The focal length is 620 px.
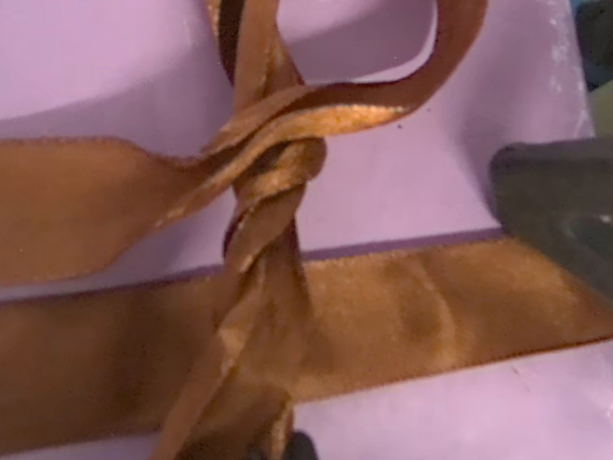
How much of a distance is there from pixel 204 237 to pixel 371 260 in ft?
0.098

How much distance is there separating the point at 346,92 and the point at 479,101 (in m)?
0.034

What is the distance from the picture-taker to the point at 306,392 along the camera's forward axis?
107mm

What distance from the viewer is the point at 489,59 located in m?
0.124

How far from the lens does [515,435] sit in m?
0.118

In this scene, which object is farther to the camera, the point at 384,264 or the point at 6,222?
the point at 384,264

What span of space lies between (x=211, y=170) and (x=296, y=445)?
0.128 feet

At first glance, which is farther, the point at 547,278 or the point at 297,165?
the point at 547,278

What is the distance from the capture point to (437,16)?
0.392 feet

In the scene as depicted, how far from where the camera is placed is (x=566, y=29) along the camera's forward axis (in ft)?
0.429

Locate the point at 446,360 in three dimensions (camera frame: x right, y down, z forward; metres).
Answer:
(0.024, 0.020, 0.115)

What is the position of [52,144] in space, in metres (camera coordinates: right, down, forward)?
(-0.038, -0.012, 0.092)

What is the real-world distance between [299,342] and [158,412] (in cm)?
2.3

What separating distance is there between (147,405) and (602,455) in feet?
0.266

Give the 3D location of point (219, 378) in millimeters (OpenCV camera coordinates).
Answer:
(-12, 19, 93)

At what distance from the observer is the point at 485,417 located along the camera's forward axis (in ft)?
0.383

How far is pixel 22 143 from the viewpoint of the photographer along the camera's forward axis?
91 millimetres

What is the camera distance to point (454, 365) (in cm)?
11.5

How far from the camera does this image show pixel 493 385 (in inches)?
4.62

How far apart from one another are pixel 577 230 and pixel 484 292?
1.9 cm

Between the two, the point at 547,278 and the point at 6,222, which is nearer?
the point at 6,222
